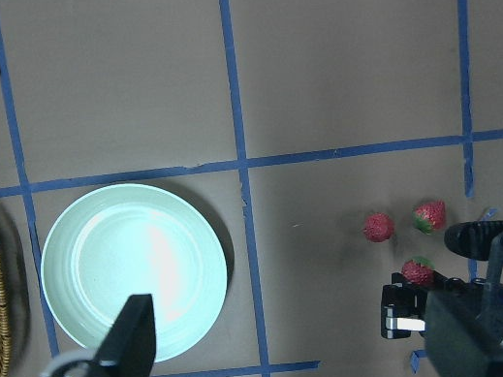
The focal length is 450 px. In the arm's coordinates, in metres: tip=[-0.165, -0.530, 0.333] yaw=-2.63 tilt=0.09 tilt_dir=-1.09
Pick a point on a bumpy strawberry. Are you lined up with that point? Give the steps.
Bumpy strawberry: pixel (428, 215)
Going straight down, the gripper lands at: (274, 194)
Offset right in the image ~ 0.157 m
Offset up in the image ~ -0.022 m
Image right, in the arm's axes = (cos(yaw), sin(yaw)) = (cos(-2.63), sin(-2.63)) = (-0.872, -0.490)
Image up, in the arm's axes = (-sin(yaw), cos(yaw)) = (0.490, -0.872)
Move = offset right * image right + offset up * image up = 0.157 * (-0.872, -0.490) + (-0.022) * (0.490, -0.872) = (-0.148, -0.058) m
Goal = tip + move = (-0.165, -0.530) + (-0.148, -0.058) = (-0.313, -0.588) m
Length of the move = sqrt((-0.148)**2 + (-0.058)**2) = 0.159 m
Lined up (within 0.02 m)? 0.159 >= 0.02, so no
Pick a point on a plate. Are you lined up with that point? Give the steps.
Plate: pixel (129, 239)
Going straight down, the gripper lands at: (274, 194)
Offset right in the image ~ -0.158 m
Offset up in the image ~ -0.047 m
Image right, in the arm's axes = (cos(yaw), sin(yaw)) = (cos(-2.63), sin(-2.63)) = (-0.872, -0.490)
Image up, in the arm's axes = (-sin(yaw), cos(yaw)) = (0.490, -0.872)
Move = offset right * image right + offset up * image up = -0.158 * (-0.872, -0.490) + (-0.047) * (0.490, -0.872) = (0.115, 0.118) m
Goal = tip + move = (-0.165, -0.530) + (0.115, 0.118) = (-0.050, -0.412) m
Length of the move = sqrt(0.115**2 + 0.118**2) = 0.165 m
Lined up (within 0.02 m)? 0.165 >= 0.02, so no
